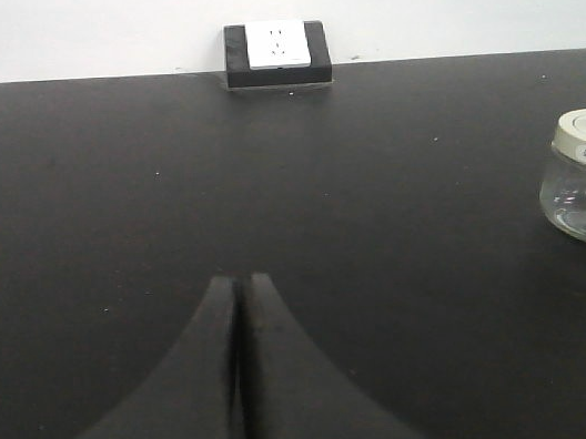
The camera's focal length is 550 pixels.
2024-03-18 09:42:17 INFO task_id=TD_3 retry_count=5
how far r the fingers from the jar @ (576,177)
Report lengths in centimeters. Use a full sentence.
The distance from the fingertips to the jar @ (576,177) is 35.4 centimeters.

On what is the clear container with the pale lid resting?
The container is resting on the dark tabletop.

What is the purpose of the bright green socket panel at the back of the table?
The panel is white, not green; it is a power socket.

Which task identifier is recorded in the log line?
TD_3

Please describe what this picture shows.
The picture shows a largely empty dark surface with a white power socket in a black mount at its far edge, a lidded clear container partly in view on the right, and dark gripper parts in the foreground.

